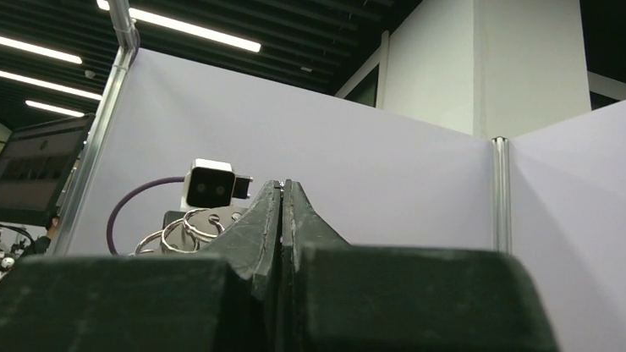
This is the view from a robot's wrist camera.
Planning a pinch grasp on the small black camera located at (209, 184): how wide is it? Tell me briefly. The small black camera located at (209, 184) measures 4.5 centimetres across.
